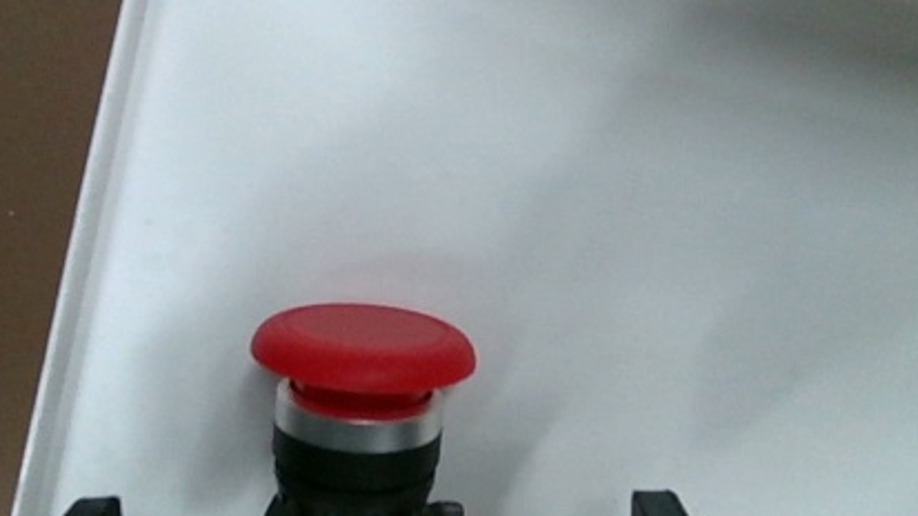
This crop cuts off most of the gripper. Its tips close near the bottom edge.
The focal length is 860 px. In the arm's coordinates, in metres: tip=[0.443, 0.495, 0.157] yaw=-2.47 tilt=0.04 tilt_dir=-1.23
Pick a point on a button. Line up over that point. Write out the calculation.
Button: at (356, 503)
Spot straight below the gripper: (377, 508)
Offset right in the picture ≈ -0.002 m
Offset up in the picture ≈ 0.010 m
Picture right, in the arm's axes = (cos(yaw), sin(yaw)) = (cos(-2.47), sin(-2.47)) = (-0.783, -0.622)
Picture up, in the arm's axes = (-sin(yaw), cos(yaw)) = (0.622, -0.783)
Move = offset right × picture right + offset up × picture up = -0.002 × (-0.783, -0.622) + 0.010 × (0.622, -0.783) = (0.008, -0.007) m
Target = tip + move = (0.443, 0.495) + (0.008, -0.007) = (0.451, 0.488) m
Length of the move = √(0.008² + (-0.007)²) = 0.011 m
Lined up before moving (within 0.02 m)? 0.011 < 0.02, so yes
